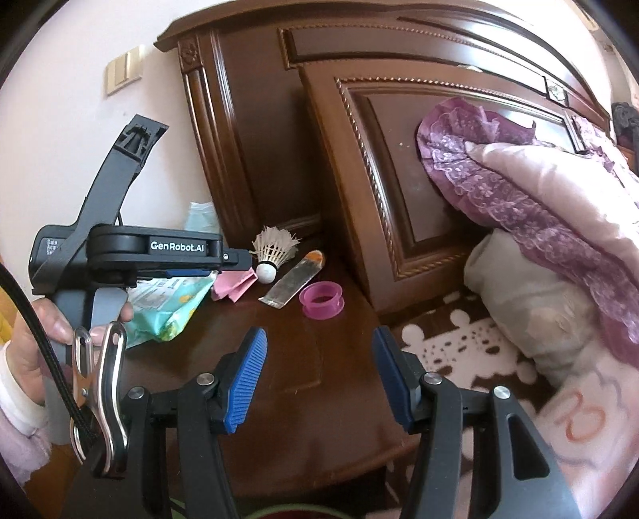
Depth to the spot at pixel (461, 182), please. A rough figure will do.
Answer:
approximately 25cm
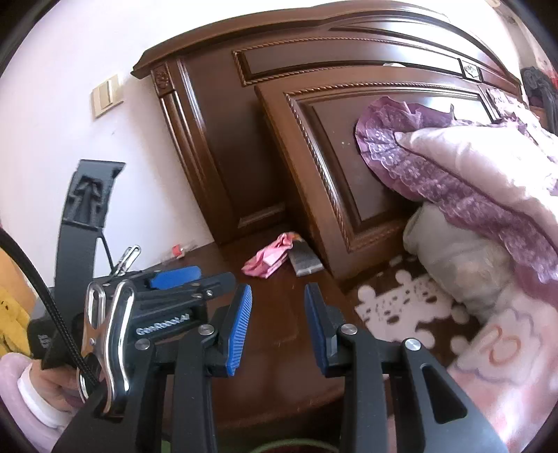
Depth to the spot at pixel (281, 280), please. A rough figure will do.
Answer:
approximately 29cm
